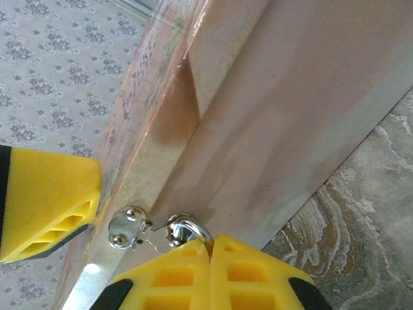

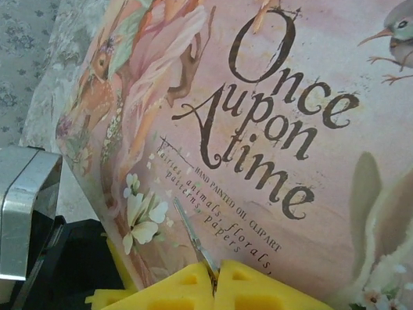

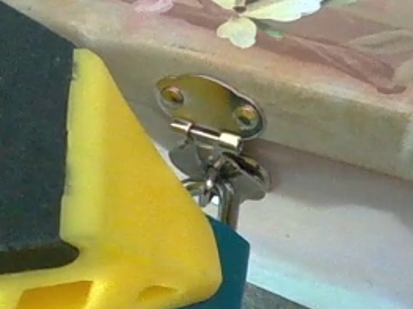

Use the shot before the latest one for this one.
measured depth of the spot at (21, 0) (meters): 0.564
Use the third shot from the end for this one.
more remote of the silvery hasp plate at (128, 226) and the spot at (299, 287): silvery hasp plate at (128, 226)
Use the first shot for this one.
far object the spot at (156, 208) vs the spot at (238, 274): spot at (156, 208)
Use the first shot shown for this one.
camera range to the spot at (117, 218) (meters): 0.094
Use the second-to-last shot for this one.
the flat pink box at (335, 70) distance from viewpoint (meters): 0.087
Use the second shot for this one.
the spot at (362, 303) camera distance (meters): 0.071
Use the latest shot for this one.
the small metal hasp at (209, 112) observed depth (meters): 0.121
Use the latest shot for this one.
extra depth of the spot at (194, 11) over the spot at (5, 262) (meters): 0.059
